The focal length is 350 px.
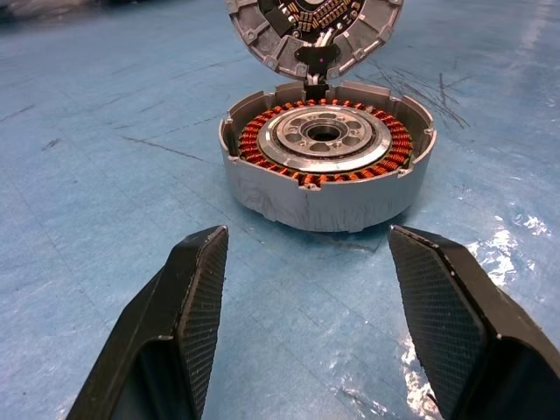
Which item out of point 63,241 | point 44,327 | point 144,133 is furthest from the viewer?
point 144,133

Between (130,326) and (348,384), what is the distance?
70mm

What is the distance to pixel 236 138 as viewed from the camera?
0.17m

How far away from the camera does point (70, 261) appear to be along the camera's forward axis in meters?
0.14

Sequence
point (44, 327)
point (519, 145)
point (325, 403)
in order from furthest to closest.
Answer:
point (519, 145)
point (44, 327)
point (325, 403)

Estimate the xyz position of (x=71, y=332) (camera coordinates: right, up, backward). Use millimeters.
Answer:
(-73, -42, -120)

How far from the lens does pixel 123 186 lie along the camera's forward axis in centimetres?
18.1

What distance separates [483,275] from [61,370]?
12.4 cm

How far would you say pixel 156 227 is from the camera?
6.19 inches

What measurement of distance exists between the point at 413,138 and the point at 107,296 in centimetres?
14.7

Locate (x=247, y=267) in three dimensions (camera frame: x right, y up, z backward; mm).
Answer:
(-13, -22, -138)

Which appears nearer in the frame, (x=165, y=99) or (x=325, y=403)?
(x=325, y=403)

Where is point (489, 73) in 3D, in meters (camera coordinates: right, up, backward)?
(0.163, 0.109, -0.269)

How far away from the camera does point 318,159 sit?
14.4cm

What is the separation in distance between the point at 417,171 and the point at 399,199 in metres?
0.01

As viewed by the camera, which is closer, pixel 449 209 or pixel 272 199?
pixel 272 199

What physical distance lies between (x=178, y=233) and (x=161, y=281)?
0.279 ft

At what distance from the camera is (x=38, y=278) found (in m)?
0.14

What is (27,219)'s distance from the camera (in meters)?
0.17

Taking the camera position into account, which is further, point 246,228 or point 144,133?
point 144,133

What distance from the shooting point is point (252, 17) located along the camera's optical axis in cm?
17.8

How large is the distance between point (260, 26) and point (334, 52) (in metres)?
0.04

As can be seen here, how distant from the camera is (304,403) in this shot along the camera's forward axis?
0.10m
